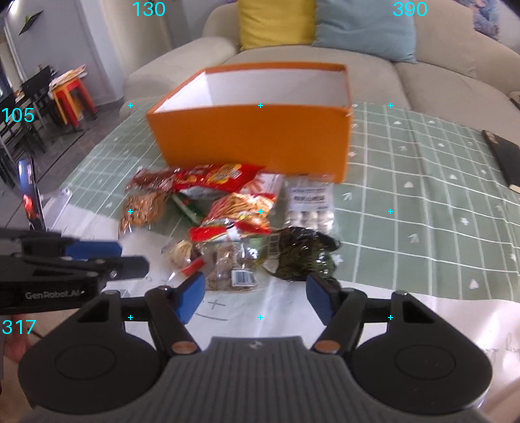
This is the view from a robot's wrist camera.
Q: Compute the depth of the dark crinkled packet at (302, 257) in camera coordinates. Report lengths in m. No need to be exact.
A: Roughly 0.24 m
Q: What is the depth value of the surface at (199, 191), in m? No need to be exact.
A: Roughly 0.31 m
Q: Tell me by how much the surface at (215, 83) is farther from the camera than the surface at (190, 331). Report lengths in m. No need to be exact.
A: Roughly 0.23 m
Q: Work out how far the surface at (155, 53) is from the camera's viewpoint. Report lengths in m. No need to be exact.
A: Roughly 2.15 m
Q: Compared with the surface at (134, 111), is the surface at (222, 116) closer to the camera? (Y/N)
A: Y
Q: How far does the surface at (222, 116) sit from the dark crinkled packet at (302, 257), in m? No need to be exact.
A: Roughly 0.20 m
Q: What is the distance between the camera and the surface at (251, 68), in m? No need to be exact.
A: Roughly 0.42 m
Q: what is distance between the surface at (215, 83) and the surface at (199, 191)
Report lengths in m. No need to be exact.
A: Roughly 0.30 m
